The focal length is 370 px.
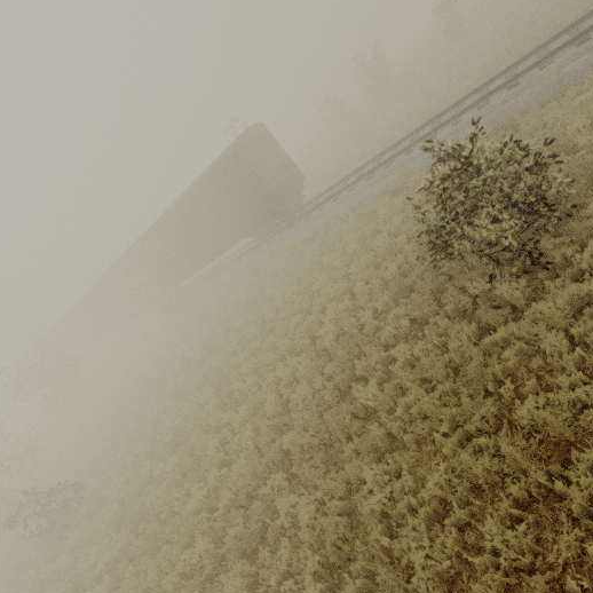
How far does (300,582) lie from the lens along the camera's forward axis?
567 centimetres

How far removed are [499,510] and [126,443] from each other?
15.0m

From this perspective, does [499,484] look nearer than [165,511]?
Yes

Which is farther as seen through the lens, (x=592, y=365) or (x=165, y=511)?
(x=165, y=511)

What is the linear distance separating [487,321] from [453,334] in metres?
0.65

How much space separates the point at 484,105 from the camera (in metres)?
13.5

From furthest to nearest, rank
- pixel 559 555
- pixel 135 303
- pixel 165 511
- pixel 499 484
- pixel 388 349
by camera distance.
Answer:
pixel 135 303
pixel 165 511
pixel 388 349
pixel 499 484
pixel 559 555

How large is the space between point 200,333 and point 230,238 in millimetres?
5929

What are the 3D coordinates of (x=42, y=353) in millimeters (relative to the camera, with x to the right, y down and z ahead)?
(-17976, 4164, 27214)

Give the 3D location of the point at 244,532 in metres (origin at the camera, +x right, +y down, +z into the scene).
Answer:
(-1.02, 4.67, 6.98)

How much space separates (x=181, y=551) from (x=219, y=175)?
16261 millimetres

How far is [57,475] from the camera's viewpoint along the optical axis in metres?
19.4

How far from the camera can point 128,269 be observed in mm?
27521

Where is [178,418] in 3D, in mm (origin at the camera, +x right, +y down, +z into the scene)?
(-4363, 4567, 13625)

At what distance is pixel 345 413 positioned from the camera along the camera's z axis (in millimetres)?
7408

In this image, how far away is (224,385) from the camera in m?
12.8

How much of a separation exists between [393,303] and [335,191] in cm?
1100

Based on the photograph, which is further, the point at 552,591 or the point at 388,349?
the point at 388,349

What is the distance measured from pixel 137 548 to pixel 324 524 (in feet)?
21.7

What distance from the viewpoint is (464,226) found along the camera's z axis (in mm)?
6762

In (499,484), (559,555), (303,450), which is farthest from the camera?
(303,450)

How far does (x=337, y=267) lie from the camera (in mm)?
13862
